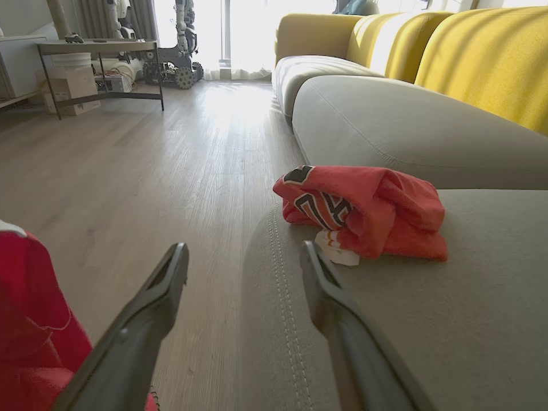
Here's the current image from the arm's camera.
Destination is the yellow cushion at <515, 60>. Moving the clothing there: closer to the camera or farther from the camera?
farther
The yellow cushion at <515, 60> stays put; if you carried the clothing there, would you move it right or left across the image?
right
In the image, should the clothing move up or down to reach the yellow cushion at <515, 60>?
up
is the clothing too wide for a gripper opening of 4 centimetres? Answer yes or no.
yes
